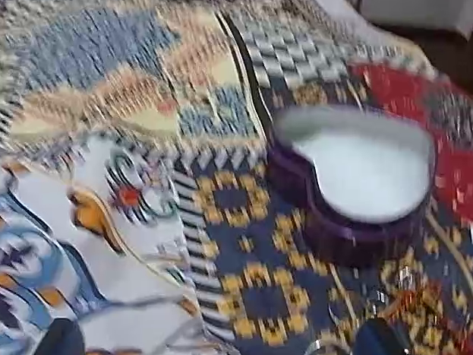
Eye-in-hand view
Prompt: Determine the physical width of the purple heart-shaped box at pixel 356,171. I need it in inches. Answer in a sentence.
Response: It measures about 3.5 inches.

Prompt: How far do you reckon the patchwork bedspread at pixel 31,133 is from the purple heart-shaped box at pixel 356,171? I need it in inches. Tell me briefly.
Response: Roughly 7.6 inches.

